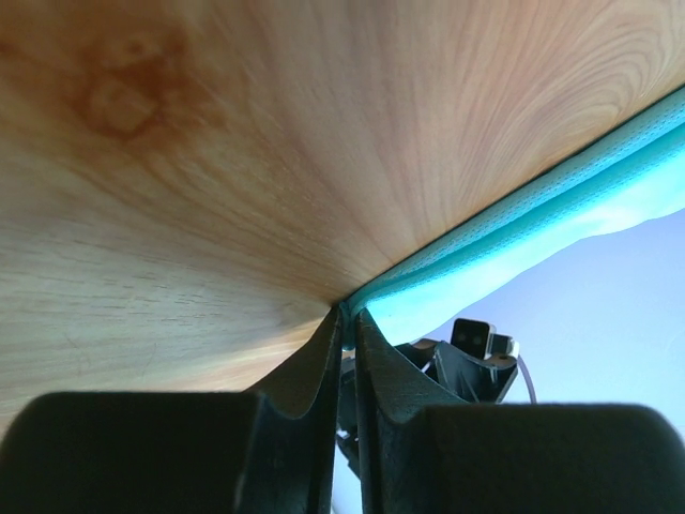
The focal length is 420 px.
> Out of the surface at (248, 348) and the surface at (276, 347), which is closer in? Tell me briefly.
The surface at (248, 348) is the nearer one.
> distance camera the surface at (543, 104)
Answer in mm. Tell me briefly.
Its depth is about 74 millimetres.
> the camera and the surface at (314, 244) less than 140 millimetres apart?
yes
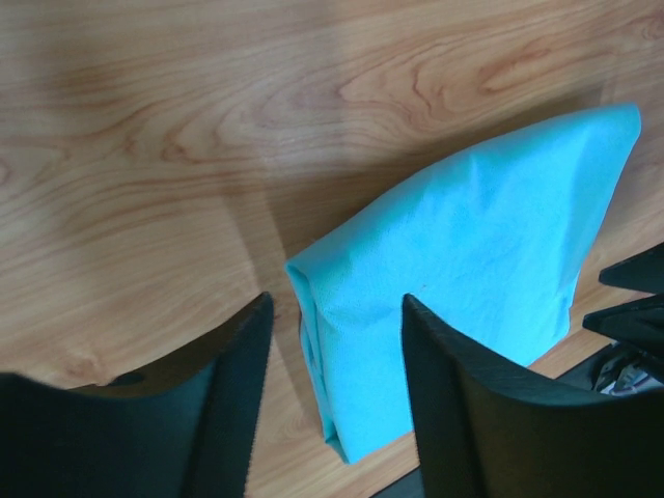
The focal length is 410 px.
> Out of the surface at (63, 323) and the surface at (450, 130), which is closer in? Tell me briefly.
The surface at (63, 323) is the nearer one.
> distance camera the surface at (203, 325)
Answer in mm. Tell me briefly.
Its depth is about 203 millimetres.
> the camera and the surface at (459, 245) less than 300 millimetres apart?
yes
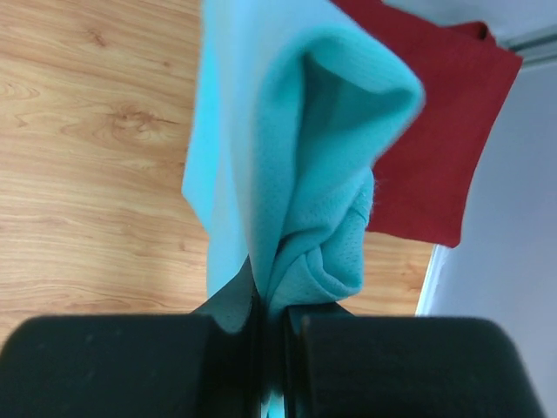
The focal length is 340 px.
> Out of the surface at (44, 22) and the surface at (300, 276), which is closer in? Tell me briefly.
The surface at (300, 276) is the nearer one.
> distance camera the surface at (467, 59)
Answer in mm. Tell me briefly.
Its depth is about 341 millimetres.
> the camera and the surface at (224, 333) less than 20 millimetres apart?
no
